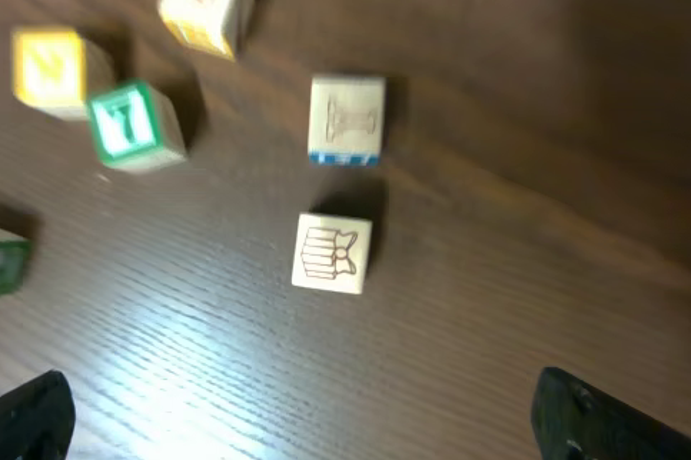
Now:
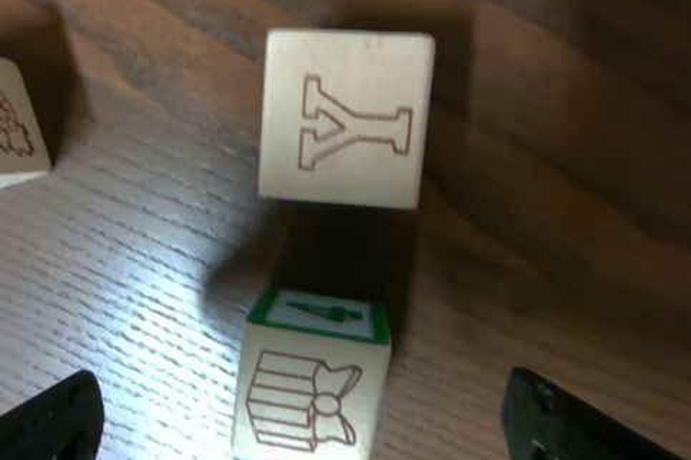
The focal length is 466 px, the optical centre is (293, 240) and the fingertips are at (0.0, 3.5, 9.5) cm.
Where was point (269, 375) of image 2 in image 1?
[312, 239]
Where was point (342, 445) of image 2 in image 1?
[349, 274]
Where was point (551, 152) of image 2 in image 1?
[450, 140]
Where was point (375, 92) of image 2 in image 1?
[359, 104]
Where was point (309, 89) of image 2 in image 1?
[330, 104]
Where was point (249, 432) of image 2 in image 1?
[302, 270]
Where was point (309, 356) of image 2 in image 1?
[332, 228]
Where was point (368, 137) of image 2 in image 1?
[356, 125]
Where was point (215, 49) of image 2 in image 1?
[279, 94]
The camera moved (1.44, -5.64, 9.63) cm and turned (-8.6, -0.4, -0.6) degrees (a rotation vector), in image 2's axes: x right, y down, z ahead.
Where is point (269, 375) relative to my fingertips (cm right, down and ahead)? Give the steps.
Same point in image 1: (312, 239)
Lens distortion: small
Corrected for the turn = (312, 239) rotated by (8.6, 0.4, 0.6) degrees = (316, 169)
Parallax in y = 169 - 375 = -206 px
Pixels from centre = 169 - 240 = -71 px
Depth = (focal length * move down - pixels from centre * move ahead) / parallax = (466 * (-5.64) - (-71) * 9.63) / (-206) = (-2628.24 - (-683.73)) / (-206) = -1944.51 / (-206) = 9.4 cm
Right of the camera = (x - centre x) * depth / focal length = (269 - 293) * 9.4 / 466 = -0.5 cm
Down from the camera = (y - centre y) * depth / focal length = (375 - 240) * 9.4 / 466 = 2.7 cm
Offset = (right, down, depth) - fingertips = (-0.5, 2.7, 9.4) - (0.0, 3.5, 9.5) = (-0.5, -0.8, -0.1) cm
If I closed now, would that point be between the fingertips? yes
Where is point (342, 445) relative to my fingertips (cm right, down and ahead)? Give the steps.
Same point in image 1: (349, 274)
Lens distortion: small
Corrected for the turn = (349, 274) rotated by (8.6, 0.4, 0.6) degrees = (352, 205)
Parallax in y = 205 - 445 = -240 px
Pixels from centre = 205 - 240 = -35 px
Depth = (focal length * move down - pixels from centre * move ahead) / parallax = (466 * (-5.64) - (-35) * 9.63) / (-240) = (-2628.24 - (-337.05)) / (-240) = -2291.19 / (-240) = 9.5 cm
Right of the camera = (x - centre x) * depth / focal length = (342 - 293) * 9.5 / 466 = 1.0 cm
Down from the camera = (y - centre y) * depth / focal length = (445 - 240) * 9.5 / 466 = 4.2 cm
Offset = (right, down, depth) - fingertips = (1.0, 4.2, 9.5) - (0.0, 3.5, 9.5) = (1.0, 0.7, 0.0) cm
If I closed now, would that point be between the fingertips? yes
